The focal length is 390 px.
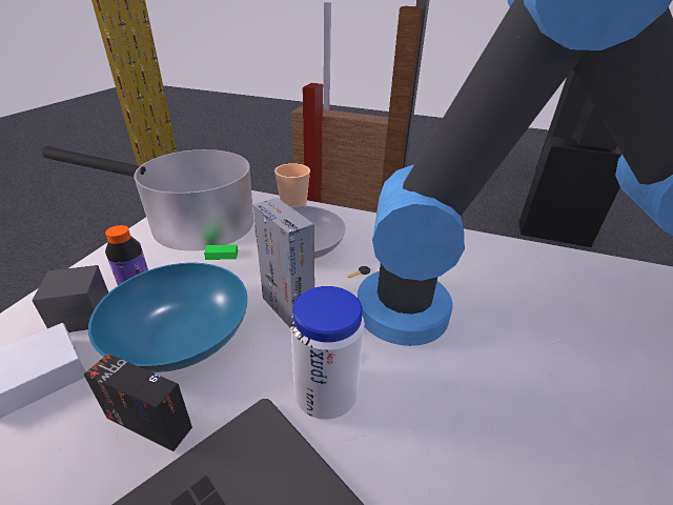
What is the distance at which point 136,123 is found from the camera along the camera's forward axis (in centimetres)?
157.1

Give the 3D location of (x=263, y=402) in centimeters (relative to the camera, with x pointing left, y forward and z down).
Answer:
(8.2, 43.7, 16.8)

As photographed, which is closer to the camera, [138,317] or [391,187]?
[391,187]

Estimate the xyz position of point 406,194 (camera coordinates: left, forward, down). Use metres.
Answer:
(-0.080, 0.444, -0.067)

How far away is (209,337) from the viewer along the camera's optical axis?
52.4cm

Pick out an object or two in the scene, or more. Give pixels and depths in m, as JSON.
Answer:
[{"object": "bottle", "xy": [124, 254], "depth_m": 0.563}, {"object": "box", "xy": [140, 401], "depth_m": 0.363}, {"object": "block", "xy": [221, 251], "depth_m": 0.670}]

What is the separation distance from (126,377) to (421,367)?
33.6 centimetres

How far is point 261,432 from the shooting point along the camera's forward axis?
1.337 ft

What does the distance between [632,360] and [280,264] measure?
1.585 feet

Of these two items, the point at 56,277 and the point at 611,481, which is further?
the point at 56,277

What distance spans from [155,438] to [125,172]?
0.497 m

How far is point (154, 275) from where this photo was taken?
564mm

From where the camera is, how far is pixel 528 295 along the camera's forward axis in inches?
24.48

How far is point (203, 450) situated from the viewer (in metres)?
0.390

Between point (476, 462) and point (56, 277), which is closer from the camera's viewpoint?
point (476, 462)

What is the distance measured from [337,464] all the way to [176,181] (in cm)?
63.3

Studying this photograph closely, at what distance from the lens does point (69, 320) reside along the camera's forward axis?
0.520m

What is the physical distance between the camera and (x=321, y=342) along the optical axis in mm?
366
